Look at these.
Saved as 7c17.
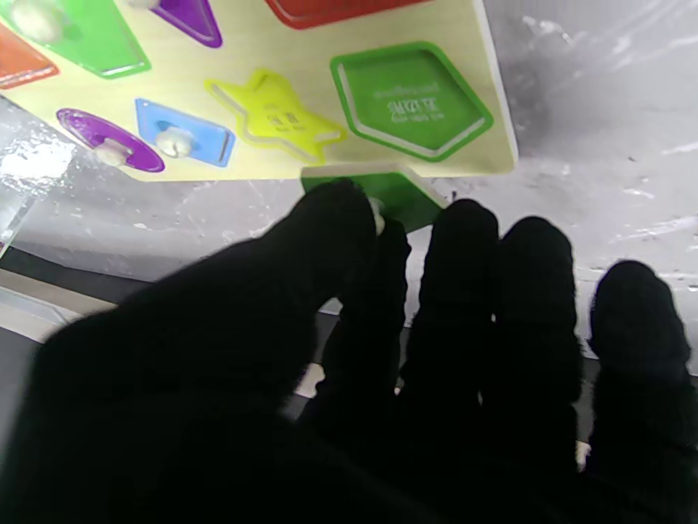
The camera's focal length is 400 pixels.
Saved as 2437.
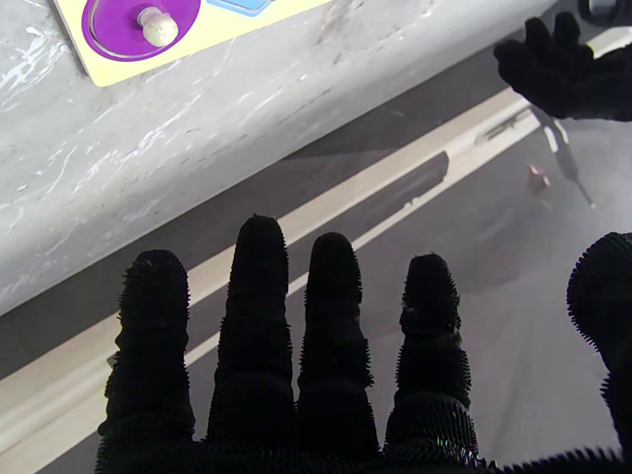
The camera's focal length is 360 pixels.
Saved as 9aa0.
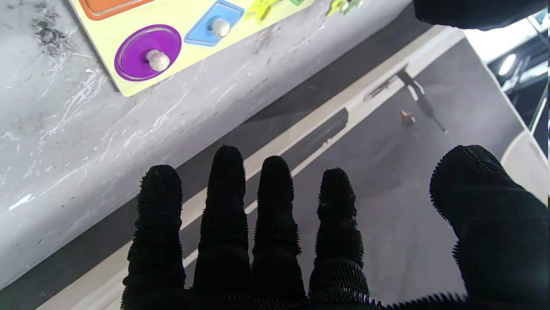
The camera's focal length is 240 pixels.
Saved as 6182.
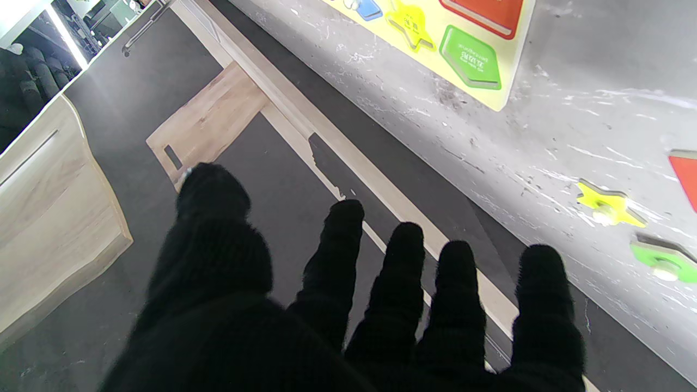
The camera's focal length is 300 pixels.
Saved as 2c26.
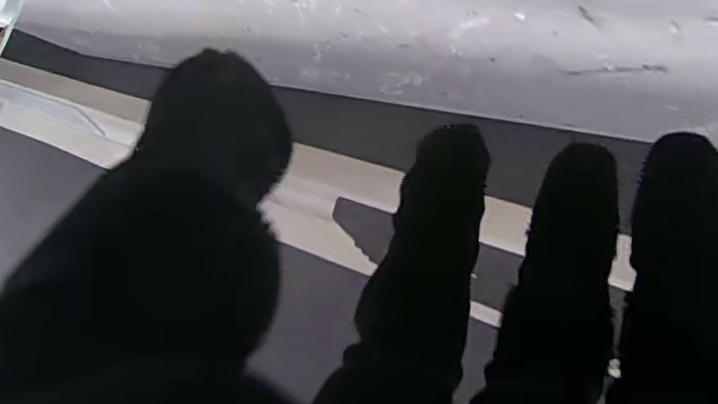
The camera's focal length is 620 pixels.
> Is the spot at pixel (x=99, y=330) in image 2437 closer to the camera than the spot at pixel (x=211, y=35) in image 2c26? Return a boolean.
true
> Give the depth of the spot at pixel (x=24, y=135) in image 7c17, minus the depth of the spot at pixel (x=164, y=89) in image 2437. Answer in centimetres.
5.0 cm
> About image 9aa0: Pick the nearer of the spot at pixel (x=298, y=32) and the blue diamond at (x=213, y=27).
the blue diamond at (x=213, y=27)
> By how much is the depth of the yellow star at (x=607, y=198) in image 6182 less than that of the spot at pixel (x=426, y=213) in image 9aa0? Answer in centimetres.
49.9 cm
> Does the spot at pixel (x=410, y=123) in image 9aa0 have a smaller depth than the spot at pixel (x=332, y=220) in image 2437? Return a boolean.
false
